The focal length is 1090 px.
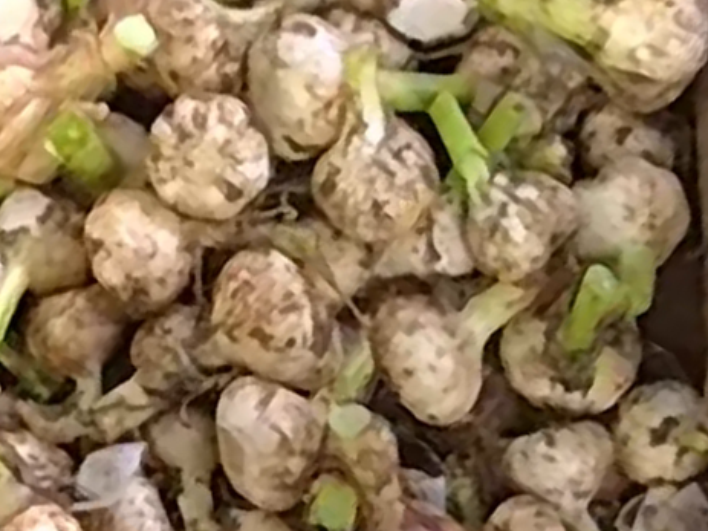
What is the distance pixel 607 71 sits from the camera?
0.487 m

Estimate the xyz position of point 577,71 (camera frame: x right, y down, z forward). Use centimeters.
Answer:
(10.0, -8.6, 50.2)

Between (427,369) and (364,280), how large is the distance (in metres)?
0.057

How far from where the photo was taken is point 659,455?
475mm

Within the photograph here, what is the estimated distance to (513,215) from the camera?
0.461 metres

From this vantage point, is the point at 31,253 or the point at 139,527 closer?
the point at 139,527

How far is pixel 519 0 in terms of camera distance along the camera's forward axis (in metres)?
0.491

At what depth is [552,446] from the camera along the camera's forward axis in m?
0.470

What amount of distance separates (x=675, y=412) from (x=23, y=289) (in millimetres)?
294

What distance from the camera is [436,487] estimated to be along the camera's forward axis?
18.72 inches

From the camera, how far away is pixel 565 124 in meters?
0.514

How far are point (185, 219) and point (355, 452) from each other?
0.132 m

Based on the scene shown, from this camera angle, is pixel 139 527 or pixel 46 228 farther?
pixel 46 228

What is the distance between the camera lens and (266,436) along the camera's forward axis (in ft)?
1.373

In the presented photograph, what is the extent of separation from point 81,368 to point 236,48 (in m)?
0.157

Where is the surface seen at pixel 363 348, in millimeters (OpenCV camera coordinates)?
(4, 36, 472)

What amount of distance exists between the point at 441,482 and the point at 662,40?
0.684 ft

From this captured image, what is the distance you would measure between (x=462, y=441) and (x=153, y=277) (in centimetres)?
16.2

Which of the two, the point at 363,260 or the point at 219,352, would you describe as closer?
the point at 219,352

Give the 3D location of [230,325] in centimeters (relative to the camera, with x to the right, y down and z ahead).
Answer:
(-5.1, 2.5, 44.3)

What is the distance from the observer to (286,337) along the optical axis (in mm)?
434
